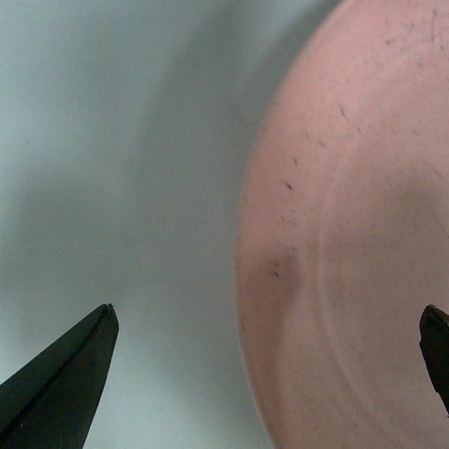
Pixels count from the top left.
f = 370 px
Operator check: the pink plate at 397,235 left or right of TCP? Tell me briefly.
=> Right for the pink plate at 397,235.
Give me the depth of the pink plate at 397,235. A rough figure will do. Tell me briefly.
=> Roughly 140 mm.
